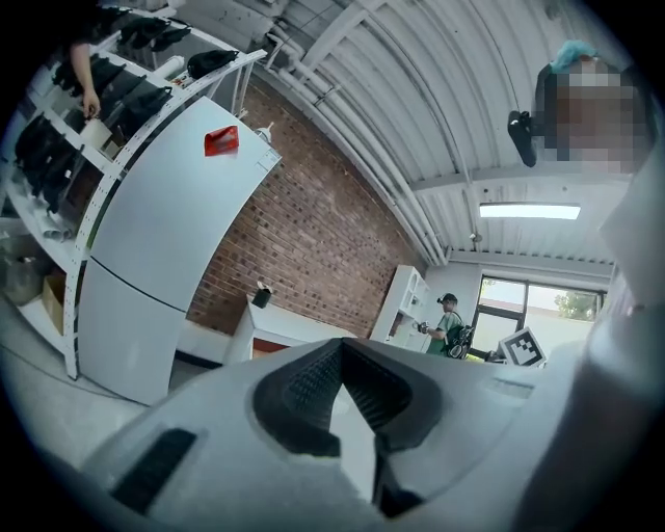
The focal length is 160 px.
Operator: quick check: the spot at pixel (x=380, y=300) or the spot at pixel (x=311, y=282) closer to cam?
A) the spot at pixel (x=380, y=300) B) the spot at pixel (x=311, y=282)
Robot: B
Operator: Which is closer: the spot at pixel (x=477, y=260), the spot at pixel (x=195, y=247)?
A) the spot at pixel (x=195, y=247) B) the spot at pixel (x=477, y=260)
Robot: A
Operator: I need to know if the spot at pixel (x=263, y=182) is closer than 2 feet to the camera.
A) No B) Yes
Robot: A
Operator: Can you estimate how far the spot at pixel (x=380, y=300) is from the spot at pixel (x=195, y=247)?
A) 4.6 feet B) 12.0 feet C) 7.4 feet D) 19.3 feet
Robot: C
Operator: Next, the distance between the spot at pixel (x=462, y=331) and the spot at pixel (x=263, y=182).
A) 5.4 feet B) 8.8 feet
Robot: B
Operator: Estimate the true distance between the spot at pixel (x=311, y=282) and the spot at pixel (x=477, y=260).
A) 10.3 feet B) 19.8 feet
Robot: A
